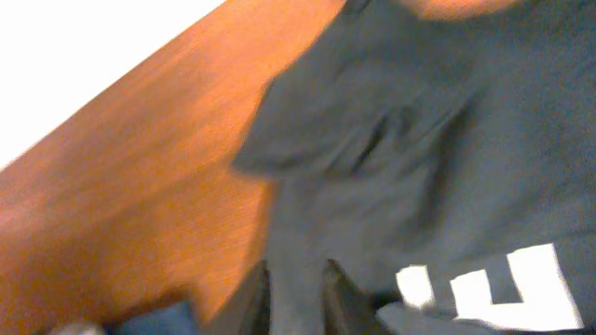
The forward distance from the fingertips along the gripper's axis to the grey garment seen at (421,140) is 116 mm.
Aligning the claw with the grey garment seen at (421,140) in the end effector's frame takes 81 mm to the right and 1 mm up.
